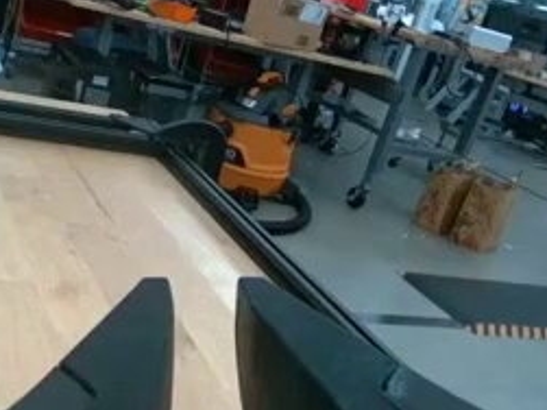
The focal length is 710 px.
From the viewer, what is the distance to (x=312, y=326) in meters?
0.090

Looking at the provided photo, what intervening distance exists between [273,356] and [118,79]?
124.54 inches

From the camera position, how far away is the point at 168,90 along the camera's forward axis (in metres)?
3.268

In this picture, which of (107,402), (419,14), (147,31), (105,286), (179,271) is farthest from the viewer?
(419,14)

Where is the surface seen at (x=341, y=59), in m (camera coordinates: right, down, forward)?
(0.305, -0.696, 3.506)

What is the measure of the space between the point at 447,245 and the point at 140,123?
3.215 m

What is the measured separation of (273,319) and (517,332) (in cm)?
317.0

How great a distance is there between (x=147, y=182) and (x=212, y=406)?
36.2 centimetres

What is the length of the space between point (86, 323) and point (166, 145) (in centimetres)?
41.2

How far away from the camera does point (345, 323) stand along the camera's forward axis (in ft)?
1.757

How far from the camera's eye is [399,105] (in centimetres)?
381.2

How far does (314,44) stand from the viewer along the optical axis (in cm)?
352.4

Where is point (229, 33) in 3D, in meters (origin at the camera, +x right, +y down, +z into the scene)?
(-0.214, -0.807, 3.350)

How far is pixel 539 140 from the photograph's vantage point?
237.88 inches

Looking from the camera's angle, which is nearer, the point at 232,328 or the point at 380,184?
the point at 232,328

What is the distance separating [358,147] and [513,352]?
99.46 inches

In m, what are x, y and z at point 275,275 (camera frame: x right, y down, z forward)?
(-0.001, 0.059, 0.606)

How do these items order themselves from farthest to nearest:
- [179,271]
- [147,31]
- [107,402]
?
1. [147,31]
2. [179,271]
3. [107,402]

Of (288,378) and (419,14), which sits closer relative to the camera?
(288,378)

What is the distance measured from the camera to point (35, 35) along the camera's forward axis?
11.288 ft

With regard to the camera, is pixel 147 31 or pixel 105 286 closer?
pixel 105 286

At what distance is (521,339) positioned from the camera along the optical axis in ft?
9.915

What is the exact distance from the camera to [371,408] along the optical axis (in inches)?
2.72
